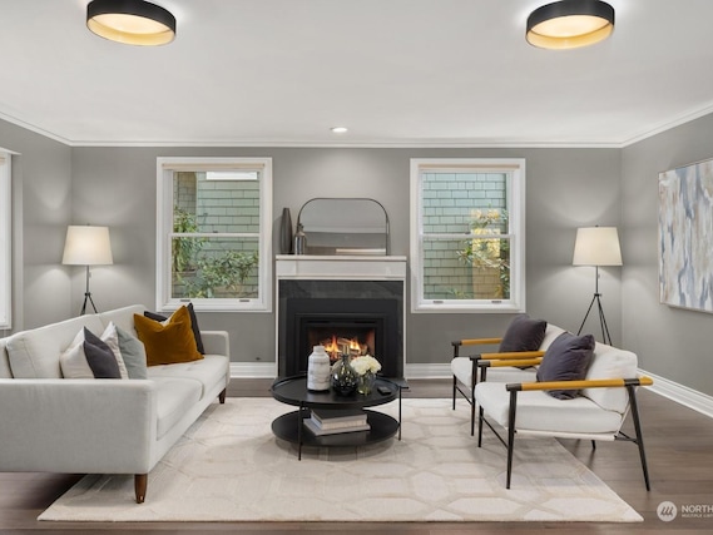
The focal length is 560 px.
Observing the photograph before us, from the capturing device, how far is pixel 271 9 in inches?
108

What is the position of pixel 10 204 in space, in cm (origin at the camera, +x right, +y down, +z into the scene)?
(-311, -56, 501)

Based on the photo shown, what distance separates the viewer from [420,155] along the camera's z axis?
19.2ft

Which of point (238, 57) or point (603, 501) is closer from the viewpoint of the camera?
point (603, 501)

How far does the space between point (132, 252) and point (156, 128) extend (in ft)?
4.45

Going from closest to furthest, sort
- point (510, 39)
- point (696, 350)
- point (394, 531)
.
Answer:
point (394, 531) → point (510, 39) → point (696, 350)

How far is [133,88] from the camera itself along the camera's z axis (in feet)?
13.3

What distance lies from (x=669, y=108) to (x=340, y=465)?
3.84 m

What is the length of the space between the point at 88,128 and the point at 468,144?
3739 mm

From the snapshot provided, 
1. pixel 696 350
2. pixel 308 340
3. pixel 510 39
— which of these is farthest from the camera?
pixel 308 340

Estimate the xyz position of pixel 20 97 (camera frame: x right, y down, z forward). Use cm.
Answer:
(-258, -131, 428)

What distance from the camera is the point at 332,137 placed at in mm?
5613

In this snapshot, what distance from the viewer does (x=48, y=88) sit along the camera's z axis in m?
4.06

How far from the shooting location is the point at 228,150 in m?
5.82

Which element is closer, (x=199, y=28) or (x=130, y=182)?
(x=199, y=28)

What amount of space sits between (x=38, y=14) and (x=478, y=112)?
322cm

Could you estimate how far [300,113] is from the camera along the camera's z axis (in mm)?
4729

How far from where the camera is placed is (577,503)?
2.82 m

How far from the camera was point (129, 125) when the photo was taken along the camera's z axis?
17.1 feet

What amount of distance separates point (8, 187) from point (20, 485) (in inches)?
120

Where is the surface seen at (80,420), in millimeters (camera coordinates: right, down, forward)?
(-1356, 752, 2747)

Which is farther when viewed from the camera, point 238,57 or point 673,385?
point 673,385

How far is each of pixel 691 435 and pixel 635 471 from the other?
0.99 meters
